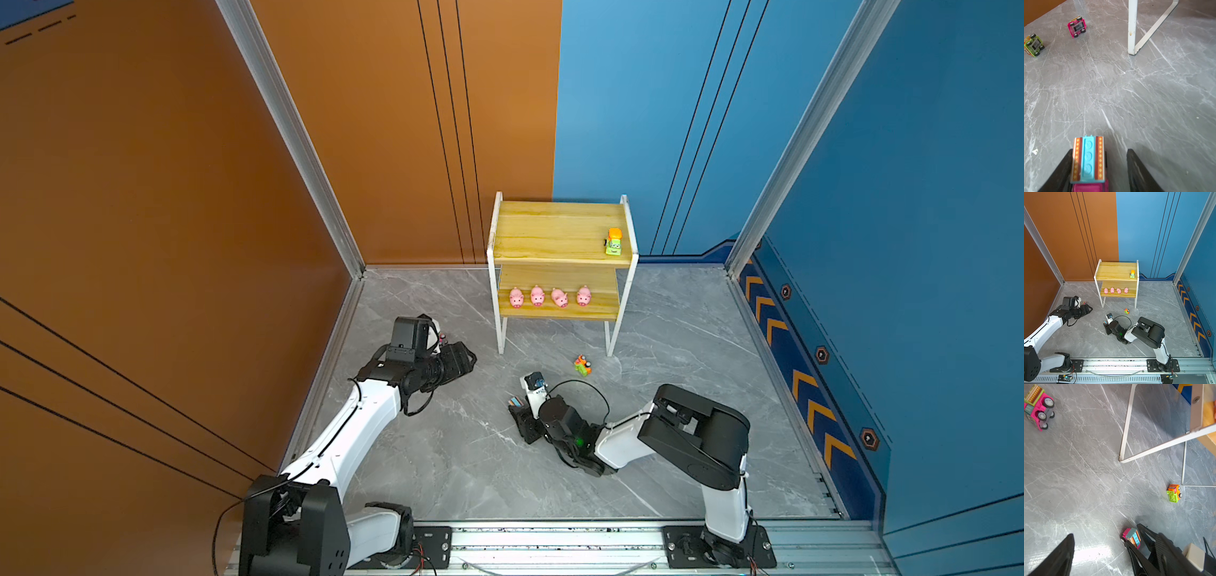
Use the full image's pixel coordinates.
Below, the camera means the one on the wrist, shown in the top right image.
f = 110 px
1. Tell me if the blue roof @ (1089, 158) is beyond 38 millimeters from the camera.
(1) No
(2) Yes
(2) Yes
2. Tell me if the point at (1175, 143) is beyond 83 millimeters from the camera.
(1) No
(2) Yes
(2) Yes
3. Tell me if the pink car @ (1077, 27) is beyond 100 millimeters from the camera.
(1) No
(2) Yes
(2) Yes
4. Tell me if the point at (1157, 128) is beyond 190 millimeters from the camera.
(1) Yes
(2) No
(2) No
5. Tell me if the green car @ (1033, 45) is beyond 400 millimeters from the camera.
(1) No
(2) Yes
(1) No
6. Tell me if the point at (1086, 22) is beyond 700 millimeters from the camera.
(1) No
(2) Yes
(1) No
